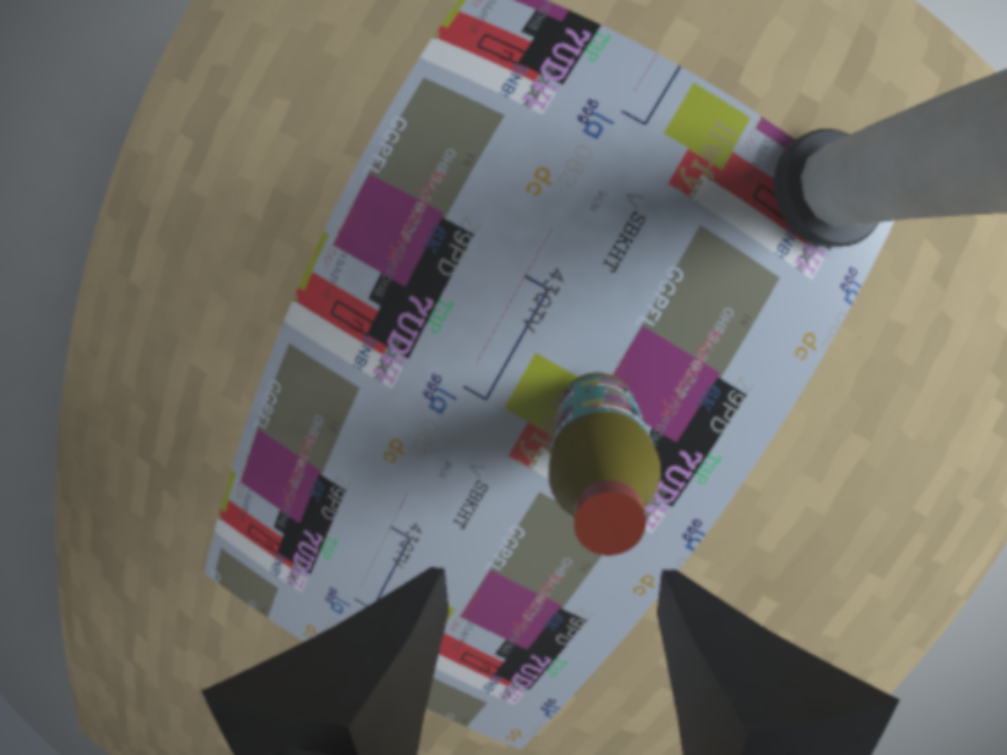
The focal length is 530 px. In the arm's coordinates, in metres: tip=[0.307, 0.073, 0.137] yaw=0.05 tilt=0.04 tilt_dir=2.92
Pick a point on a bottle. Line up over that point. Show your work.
Bottle: pixel (602, 463)
Going straight down, the gripper lands at: (563, 469)
Gap right in the picture ≈ 0.018 m
Gap up in the picture ≈ 0.008 m
Picture right, in the arm's axes = (cos(yaw), sin(yaw)) = (cos(0.05), sin(0.05)) = (0.999, 0.050)
Picture up, in the arm's axes = (-sin(yaw), cos(yaw)) = (-0.050, 0.999)
Move = gap right * picture right + gap up * picture up = 0.018 * (0.999, 0.050) + 0.008 * (-0.050, 0.999) = (0.018, 0.009) m
Target = tip + move = (0.307, 0.073) + (0.018, 0.009) = (0.325, 0.082) m
Length of the move = sqrt(0.018^2 + 0.009^2) = 0.02012 m
Lined up before moving (within 0.02 m)? 0.02012 >= 0.02, so no
